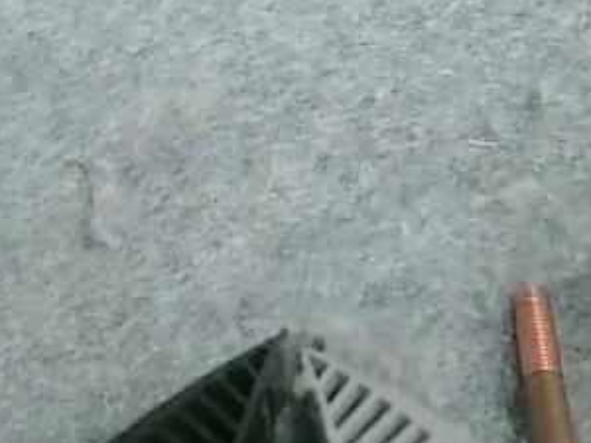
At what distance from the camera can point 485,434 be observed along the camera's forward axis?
207 mm

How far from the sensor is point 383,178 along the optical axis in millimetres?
271

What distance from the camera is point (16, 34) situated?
38.3 cm

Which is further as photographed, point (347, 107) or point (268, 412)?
point (347, 107)

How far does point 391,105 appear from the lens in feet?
0.96

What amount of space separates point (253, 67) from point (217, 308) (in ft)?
0.36

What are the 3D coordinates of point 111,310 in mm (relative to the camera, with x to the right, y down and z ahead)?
(-54, 26, 263)

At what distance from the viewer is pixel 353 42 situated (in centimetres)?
32.2

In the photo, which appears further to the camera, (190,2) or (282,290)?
(190,2)

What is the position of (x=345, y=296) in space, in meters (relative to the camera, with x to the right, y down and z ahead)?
(0.014, 0.021, 0.244)

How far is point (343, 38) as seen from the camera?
324 mm

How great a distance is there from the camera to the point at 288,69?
0.32 metres

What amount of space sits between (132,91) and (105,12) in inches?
2.41

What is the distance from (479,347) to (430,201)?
5.3cm

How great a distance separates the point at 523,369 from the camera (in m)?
0.21

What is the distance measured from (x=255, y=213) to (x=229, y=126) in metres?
0.04

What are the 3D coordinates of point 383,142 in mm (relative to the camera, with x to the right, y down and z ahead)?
(28, -25, 282)

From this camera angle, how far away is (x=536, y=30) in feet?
0.99

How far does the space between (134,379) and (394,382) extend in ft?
0.24

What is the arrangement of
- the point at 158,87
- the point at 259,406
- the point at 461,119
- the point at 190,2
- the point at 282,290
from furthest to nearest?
the point at 190,2
the point at 158,87
the point at 461,119
the point at 282,290
the point at 259,406

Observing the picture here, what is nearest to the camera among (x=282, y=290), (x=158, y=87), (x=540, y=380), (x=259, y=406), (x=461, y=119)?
(x=259, y=406)
